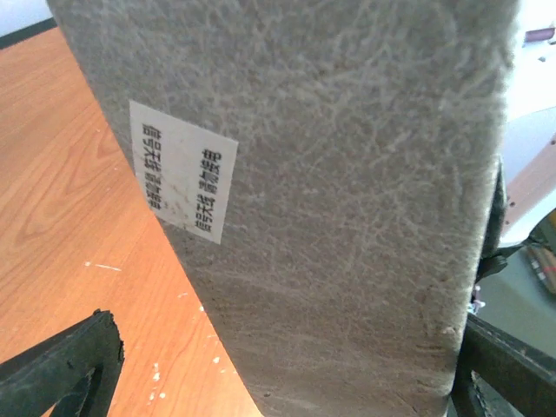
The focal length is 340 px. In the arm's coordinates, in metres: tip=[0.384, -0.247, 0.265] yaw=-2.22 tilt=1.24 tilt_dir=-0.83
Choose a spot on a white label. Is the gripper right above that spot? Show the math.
White label: pixel (184, 162)
Going straight down, the gripper lands at: (279, 334)
Gap right in the image ≈ -0.040 m
Gap up in the image ≈ 0.008 m
Image right, in the arm's axes = (cos(yaw), sin(yaw)) = (cos(-2.22), sin(-2.22)) = (-0.605, -0.797)
Image up, in the arm's axes = (-sin(yaw), cos(yaw)) = (0.797, -0.605)
Move = gap right × image right + gap up × image up = -0.040 × (-0.605, -0.797) + 0.008 × (0.797, -0.605) = (0.031, 0.027) m
Goal = tip + move = (0.384, -0.247) + (0.031, 0.027) = (0.415, -0.220) m
Distance to move = √(0.031² + 0.027²) = 0.041 m
Lined up (within 0.02 m)? 0.041 ≥ 0.02, so no
